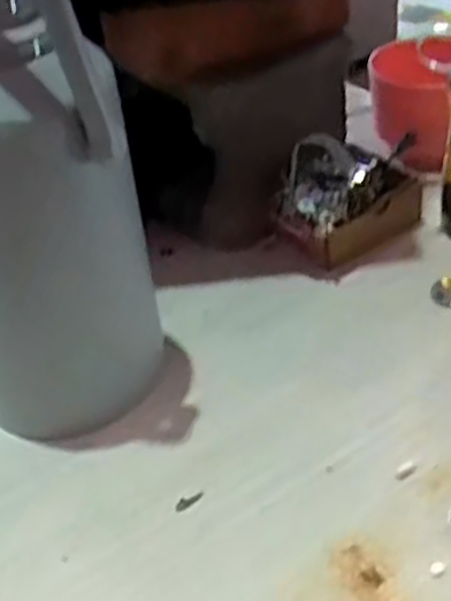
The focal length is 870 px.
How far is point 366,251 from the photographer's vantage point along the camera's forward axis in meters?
0.88

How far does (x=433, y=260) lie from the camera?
0.89 m

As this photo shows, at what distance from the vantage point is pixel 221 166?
0.88 metres

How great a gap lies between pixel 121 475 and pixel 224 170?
341 millimetres

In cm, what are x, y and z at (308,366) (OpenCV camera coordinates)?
(7.5, 5.9, 78.4)

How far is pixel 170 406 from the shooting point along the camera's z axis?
74.7cm

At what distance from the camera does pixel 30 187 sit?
611 millimetres

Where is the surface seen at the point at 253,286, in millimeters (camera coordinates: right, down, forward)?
(28, -14, 872)

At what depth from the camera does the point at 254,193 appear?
2.982ft

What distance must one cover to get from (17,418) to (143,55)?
352 mm

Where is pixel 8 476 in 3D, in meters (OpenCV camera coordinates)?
(-0.174, 0.141, 0.703)

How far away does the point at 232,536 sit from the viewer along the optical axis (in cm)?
64.2

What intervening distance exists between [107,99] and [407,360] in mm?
368

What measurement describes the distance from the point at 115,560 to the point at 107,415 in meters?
0.14

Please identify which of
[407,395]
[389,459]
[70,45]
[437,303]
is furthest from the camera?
[437,303]

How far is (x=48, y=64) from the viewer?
0.56 m

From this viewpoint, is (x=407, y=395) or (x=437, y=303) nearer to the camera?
(x=407, y=395)

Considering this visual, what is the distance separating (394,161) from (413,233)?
0.335 ft

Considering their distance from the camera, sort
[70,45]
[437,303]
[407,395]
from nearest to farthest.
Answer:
[70,45], [407,395], [437,303]

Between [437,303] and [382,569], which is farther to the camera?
[437,303]

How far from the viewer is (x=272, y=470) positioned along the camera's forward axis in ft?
2.26

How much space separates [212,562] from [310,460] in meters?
0.12

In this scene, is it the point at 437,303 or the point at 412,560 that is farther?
the point at 437,303
